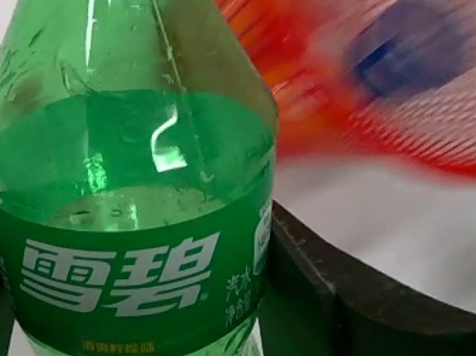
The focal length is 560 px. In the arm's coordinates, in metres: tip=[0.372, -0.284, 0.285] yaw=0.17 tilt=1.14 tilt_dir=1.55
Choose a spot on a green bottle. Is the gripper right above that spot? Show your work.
Green bottle: pixel (122, 125)
Spot straight below the gripper: (8, 245)
Error right in the image: about -0.027 m (measured parallel to the ground, though from here the point appears right of the landing spot)
Error up in the image: about 0.005 m
Image right, in the arm's axes = (cos(yaw), sin(yaw)) = (cos(0.17), sin(0.17)) = (0.986, 0.169)
Image up, in the arm's axes = (-sin(yaw), cos(yaw)) = (-0.169, 0.986)
Move = error right * image right + error up * image up = -0.027 * (0.986, 0.169) + 0.005 * (-0.169, 0.986) = (-0.027, 0.000) m
Target = tip + move = (0.372, -0.284) + (-0.027, 0.000) = (0.345, -0.284) m
Length of the move = sqrt((-0.027)^2 + 0.000^2) = 0.027 m
Lined up (within 0.02 m)? 0.027 >= 0.02, so no
